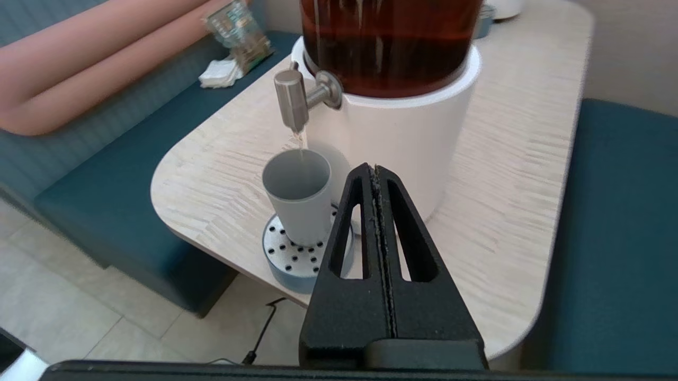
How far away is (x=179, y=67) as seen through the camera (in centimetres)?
129.2

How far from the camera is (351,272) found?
1.488ft

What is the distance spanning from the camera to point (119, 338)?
1.177m

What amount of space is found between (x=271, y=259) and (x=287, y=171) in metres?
0.116

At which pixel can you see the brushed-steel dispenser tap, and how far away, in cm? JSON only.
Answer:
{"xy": [292, 100], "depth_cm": 30.1}

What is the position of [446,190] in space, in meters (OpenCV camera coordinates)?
(0.170, -0.002, 0.549)

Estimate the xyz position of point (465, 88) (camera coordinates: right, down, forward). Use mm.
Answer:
(122, -101, 332)

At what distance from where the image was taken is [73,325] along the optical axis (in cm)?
122.0

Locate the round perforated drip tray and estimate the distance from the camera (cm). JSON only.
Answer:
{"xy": [288, 253], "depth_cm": 43.5}

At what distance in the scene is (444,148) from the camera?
1.266 feet

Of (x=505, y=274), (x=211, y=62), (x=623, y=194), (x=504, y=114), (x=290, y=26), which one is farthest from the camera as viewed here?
(x=290, y=26)

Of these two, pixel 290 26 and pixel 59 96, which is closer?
pixel 59 96

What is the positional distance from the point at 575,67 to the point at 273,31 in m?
1.265

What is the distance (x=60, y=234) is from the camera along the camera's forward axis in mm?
1164

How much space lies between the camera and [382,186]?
0.109 m

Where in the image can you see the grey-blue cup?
(300, 194)

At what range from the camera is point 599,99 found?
1157mm

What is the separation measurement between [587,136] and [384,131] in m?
1.015

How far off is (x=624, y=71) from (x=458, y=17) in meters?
1.148

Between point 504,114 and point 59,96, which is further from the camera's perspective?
point 59,96
